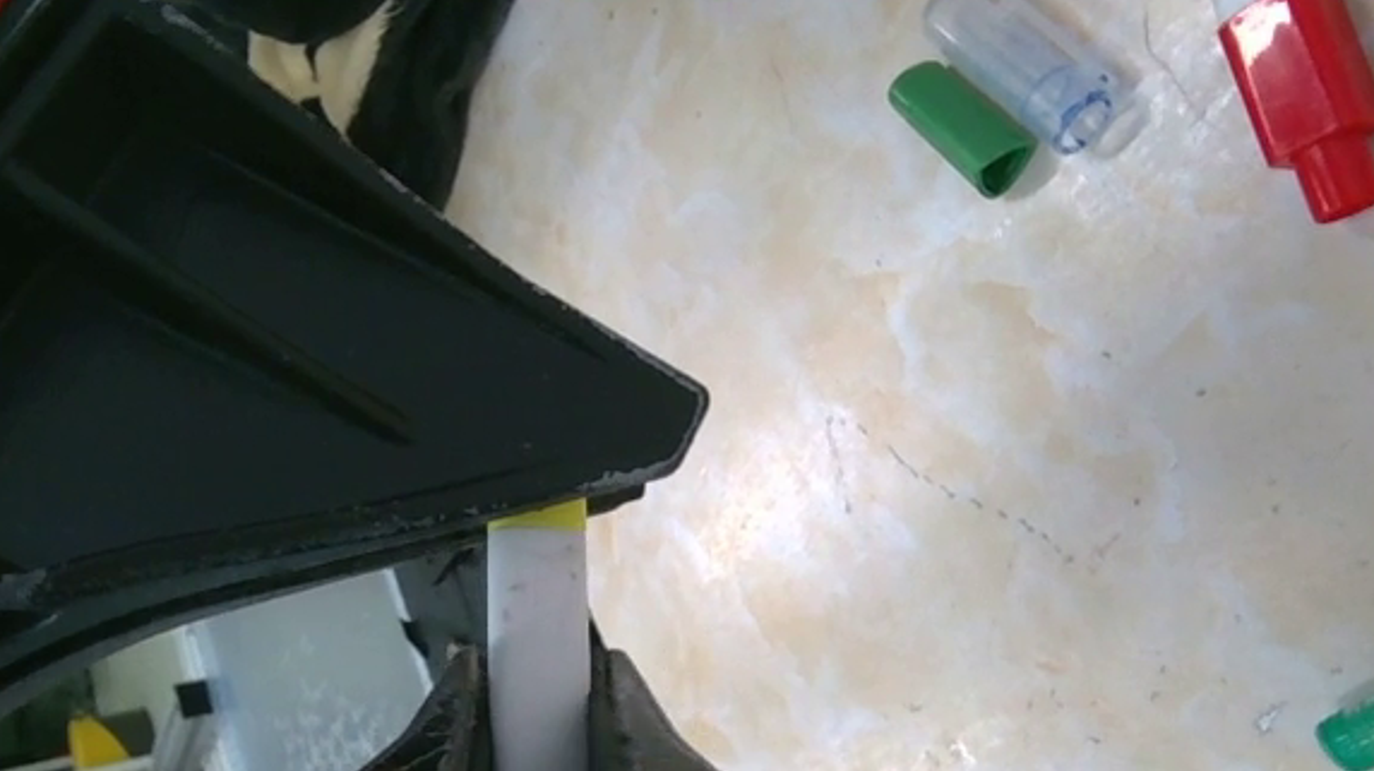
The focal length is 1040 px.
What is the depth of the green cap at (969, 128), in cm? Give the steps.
Real span ≈ 3.0 cm
Endpoints: (910, 71), (1017, 174)
Apparent span = √((1017 - 910)² + (174 - 71)²) = 149 px
Depth = focal length · real span / apparent span = 1040 · 3.0 / 149 = 20.9 cm
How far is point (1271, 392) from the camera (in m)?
0.17
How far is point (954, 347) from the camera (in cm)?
21.6
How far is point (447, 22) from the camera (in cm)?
35.4
